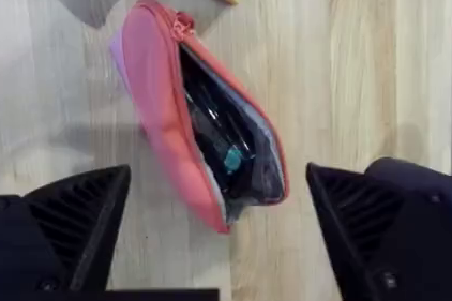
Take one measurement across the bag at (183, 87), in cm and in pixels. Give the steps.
Real size: about 22.2 cm
Edges: (136, 5), (252, 205)
Size in the image = sqrt((252 - 136)^2 + (205 - 5)^2) = 231 px
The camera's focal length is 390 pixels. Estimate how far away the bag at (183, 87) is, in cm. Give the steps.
Depth = focal length * real size / size in the image = 390 * 22.2 / 231 = 37.5 cm
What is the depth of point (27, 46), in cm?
37.2
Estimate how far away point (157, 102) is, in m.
0.337
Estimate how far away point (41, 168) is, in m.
0.386
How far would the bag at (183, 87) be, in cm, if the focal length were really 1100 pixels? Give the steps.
Depth = focal length * real size / size in the image = 1100 * 22.2 / 231 = 105.7 cm
